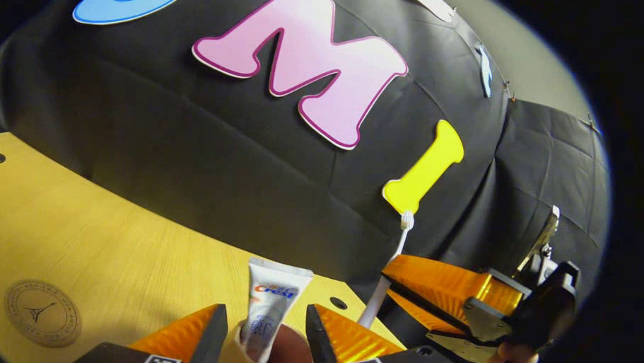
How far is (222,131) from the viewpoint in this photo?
1.139 feet

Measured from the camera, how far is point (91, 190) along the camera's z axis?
259mm

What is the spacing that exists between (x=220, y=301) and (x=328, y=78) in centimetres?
46.2

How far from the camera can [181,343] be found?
0.065 m

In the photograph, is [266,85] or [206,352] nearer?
[206,352]

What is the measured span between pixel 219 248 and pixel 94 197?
0.939 feet

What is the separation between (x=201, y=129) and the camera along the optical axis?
331 millimetres

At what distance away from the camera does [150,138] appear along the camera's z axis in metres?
0.299

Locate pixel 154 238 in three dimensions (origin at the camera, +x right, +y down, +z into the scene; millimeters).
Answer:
(-282, 105, 296)

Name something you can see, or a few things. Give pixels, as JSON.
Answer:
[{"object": "toothpaste", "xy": [273, 304]}, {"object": "coaster", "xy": [42, 314]}]

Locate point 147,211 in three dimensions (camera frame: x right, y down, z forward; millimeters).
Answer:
(-343, 58, 348)

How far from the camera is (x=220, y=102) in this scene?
32.5cm

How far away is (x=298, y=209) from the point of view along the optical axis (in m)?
0.464

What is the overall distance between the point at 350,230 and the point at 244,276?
0.920 feet

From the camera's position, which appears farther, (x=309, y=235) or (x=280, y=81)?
(x=309, y=235)

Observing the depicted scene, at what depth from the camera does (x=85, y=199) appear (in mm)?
229

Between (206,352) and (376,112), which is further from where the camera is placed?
(376,112)

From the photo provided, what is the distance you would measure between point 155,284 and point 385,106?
1.780 ft
